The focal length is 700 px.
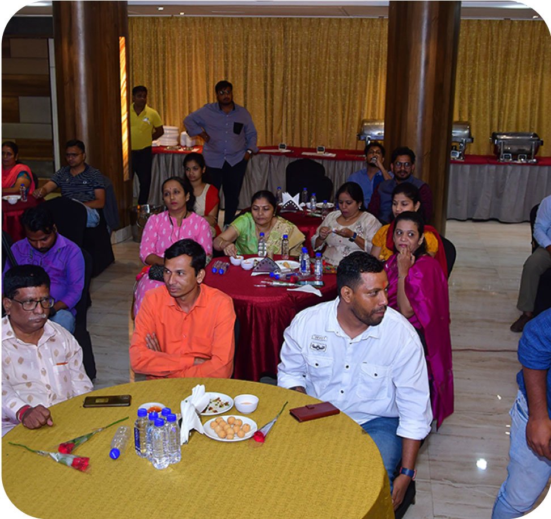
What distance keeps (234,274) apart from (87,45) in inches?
166

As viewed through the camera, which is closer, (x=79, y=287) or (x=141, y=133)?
(x=79, y=287)

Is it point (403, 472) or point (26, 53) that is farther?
point (26, 53)

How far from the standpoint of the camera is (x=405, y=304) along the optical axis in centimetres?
362

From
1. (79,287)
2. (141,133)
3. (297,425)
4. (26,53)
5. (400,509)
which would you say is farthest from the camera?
(26,53)

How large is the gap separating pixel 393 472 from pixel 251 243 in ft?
8.01

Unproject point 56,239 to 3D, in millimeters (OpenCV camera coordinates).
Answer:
(-1292, -117, 4129)

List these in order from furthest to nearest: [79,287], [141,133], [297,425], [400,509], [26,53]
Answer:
[26,53], [141,133], [79,287], [400,509], [297,425]

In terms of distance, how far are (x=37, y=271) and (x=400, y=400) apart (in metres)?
1.54

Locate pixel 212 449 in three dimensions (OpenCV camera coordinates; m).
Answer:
(-0.19, 0.58, 2.14)

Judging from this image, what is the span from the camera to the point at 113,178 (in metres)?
7.82

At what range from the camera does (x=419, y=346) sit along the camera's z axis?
2.68 meters

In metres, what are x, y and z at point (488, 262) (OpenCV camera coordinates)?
(2.32, 0.04, 7.63)

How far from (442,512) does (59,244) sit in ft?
8.39

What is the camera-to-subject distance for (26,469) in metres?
2.02

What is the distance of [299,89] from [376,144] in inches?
229

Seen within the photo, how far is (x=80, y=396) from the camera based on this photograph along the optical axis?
8.21 ft

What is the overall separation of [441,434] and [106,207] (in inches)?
157

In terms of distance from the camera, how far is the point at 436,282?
3588mm

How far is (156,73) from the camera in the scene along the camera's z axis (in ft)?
41.6

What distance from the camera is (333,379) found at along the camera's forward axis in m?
2.77

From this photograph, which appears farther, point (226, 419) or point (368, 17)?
point (368, 17)

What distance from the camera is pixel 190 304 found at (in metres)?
3.15
